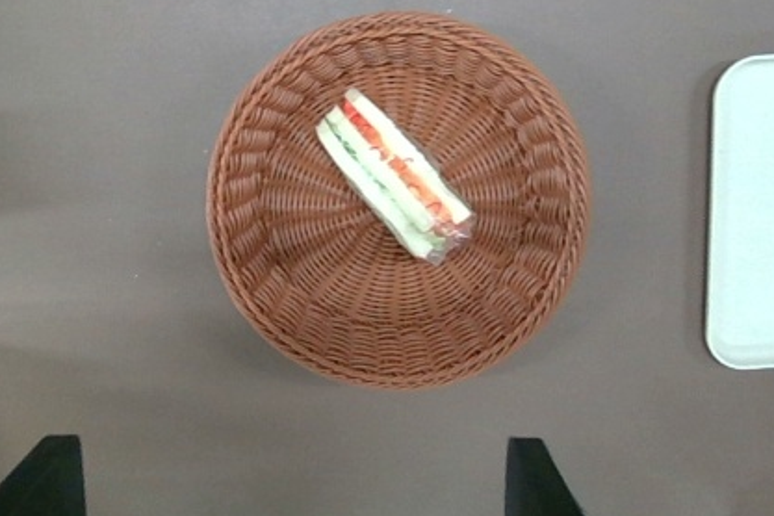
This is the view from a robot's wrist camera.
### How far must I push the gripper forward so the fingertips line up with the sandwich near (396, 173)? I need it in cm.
35.1 centimetres

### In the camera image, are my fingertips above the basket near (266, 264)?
no

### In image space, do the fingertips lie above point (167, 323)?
no

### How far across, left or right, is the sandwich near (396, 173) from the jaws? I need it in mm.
right by 44 millimetres

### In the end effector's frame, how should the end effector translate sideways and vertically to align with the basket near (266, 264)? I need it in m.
left by 0.058 metres; down by 0.059 metres

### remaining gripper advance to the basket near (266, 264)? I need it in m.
0.433 metres

